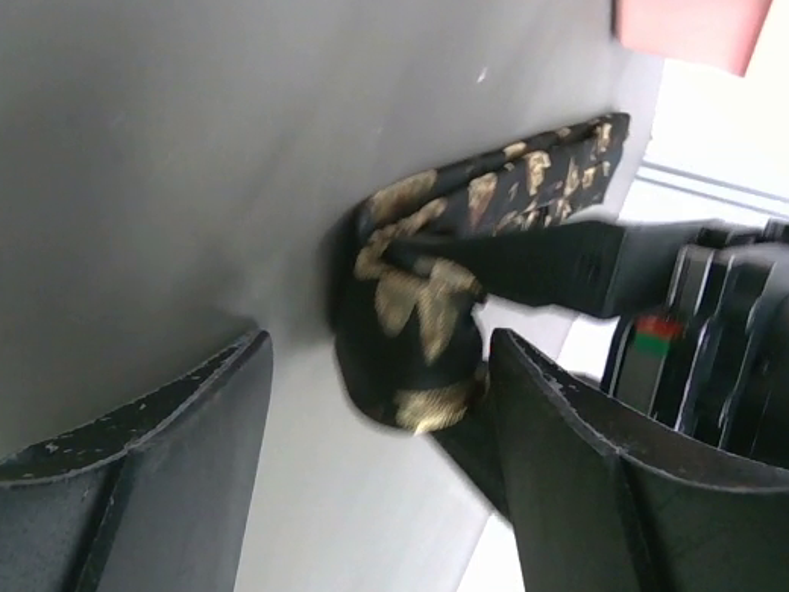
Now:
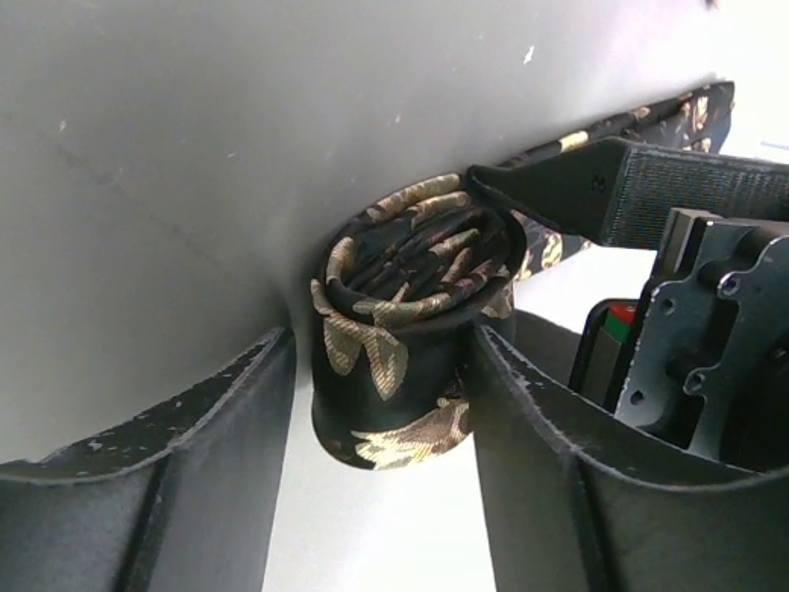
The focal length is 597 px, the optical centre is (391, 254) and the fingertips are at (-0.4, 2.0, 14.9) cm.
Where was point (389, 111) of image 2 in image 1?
[373, 120]
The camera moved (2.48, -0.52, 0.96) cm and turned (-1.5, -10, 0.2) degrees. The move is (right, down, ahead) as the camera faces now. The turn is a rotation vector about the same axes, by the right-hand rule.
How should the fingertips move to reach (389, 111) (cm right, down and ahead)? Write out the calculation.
Match in image 1: (373, 120)
Lens distortion: small
Without the rotation = (373, 120) rotated by (1.5, 10, -0.2) degrees = (478, 102)
Shift in x = 478 − 389 = 89 px
Pixels from centre = 478 − 391 = 87 px
Depth = (focal length × move right − pixels from centre × move ahead) / shift = (597 × 2.48 − 87 × 0.96) / 89 = (1480.56 − 83.52) / 89 = 1397.04 / 89 = 15.7 cm
Right of the camera = (x − centre x) × depth / focal length = (389 − 391) × 15.7 / 597 = -0.1 cm
Down from the camera = (y − centre y) × depth / focal length = (111 − 254) × 15.7 / 597 = -3.8 cm
Offset = (right, down, depth) − fingertips = (-0.1, -3.8, 15.7) − (-0.4, 2.0, 14.9) = (0.3, -5.8, 0.8) cm
Between the fingers? no
